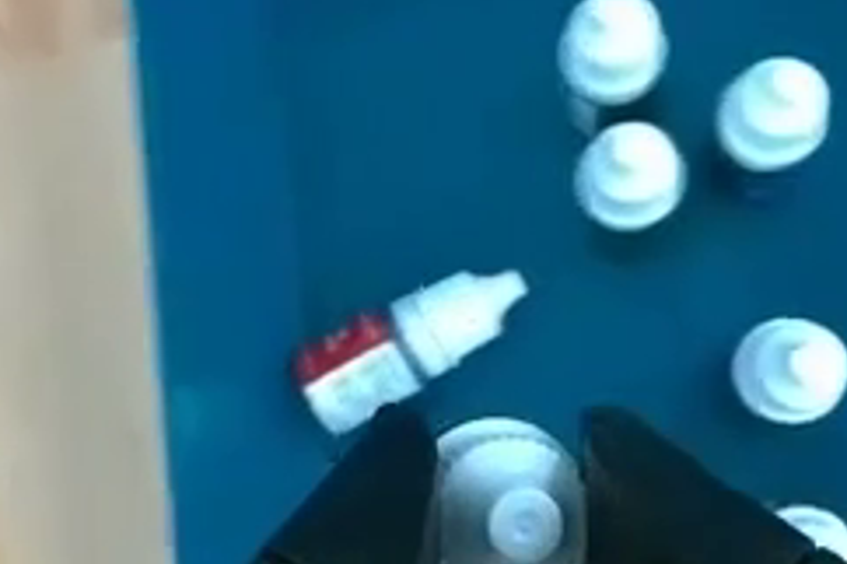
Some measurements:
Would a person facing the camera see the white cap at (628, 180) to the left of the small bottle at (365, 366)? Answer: Yes.
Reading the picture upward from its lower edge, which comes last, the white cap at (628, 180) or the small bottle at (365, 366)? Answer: The white cap.
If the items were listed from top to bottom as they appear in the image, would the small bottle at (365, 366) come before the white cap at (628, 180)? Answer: No.
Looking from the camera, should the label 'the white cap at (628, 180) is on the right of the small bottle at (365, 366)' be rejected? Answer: No.
